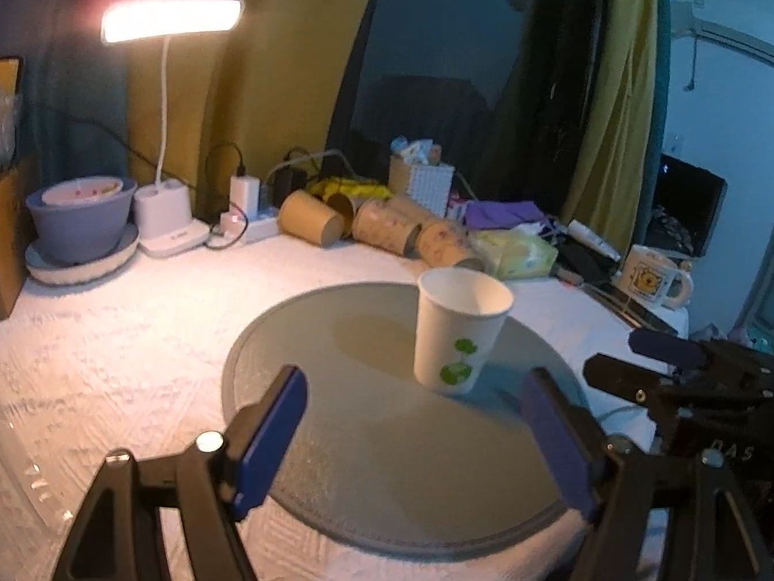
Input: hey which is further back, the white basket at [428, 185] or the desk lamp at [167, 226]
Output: white basket
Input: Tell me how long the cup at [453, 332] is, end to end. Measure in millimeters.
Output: 98
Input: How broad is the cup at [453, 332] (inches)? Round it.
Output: 2
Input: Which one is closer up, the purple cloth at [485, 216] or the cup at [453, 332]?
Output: cup
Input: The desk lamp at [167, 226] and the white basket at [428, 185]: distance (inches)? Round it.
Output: 17
